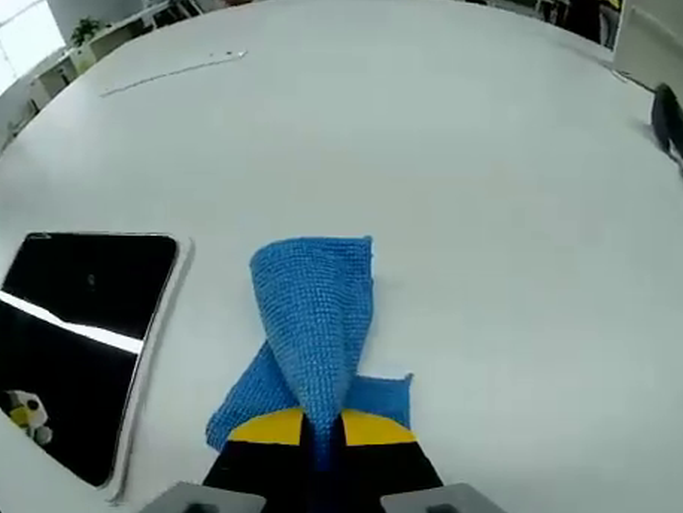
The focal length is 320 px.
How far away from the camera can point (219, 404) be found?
0.121 m

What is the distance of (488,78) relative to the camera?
0.292 metres

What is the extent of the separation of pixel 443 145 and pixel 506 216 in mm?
74

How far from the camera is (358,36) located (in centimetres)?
36.3

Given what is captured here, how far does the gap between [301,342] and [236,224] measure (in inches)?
4.02

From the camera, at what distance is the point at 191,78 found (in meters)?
0.324

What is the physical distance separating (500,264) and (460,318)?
0.043m

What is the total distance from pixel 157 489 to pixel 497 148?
30.8 centimetres

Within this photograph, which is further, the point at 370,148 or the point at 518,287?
the point at 370,148

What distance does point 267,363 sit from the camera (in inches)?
4.70

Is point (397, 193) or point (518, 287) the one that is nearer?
point (518, 287)

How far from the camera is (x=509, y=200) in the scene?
0.186 meters

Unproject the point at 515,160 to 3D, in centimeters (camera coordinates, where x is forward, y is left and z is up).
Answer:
(21.0, -13.6, 7.5)

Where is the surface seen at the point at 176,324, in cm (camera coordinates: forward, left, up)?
(14.3, 8.4, -3.5)

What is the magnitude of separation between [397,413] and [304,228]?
10.8 centimetres

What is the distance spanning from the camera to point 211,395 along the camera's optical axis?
125 mm

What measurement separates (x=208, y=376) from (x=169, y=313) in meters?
0.042

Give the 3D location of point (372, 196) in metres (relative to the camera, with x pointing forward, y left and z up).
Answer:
(0.188, -0.019, 0.037)

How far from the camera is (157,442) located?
0.359ft

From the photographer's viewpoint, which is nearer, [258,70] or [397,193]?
[397,193]

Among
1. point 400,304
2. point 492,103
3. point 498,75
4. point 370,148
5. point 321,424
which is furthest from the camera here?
point 498,75

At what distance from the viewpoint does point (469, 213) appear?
180 millimetres

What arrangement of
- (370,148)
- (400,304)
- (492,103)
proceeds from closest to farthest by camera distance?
(400,304), (370,148), (492,103)
